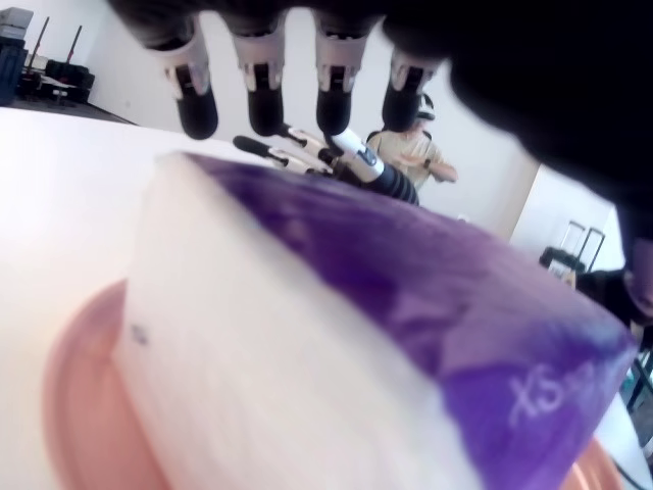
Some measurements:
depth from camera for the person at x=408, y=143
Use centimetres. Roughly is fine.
279
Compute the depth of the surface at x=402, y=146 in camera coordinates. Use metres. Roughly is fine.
2.80
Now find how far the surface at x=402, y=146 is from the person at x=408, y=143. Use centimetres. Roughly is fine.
5
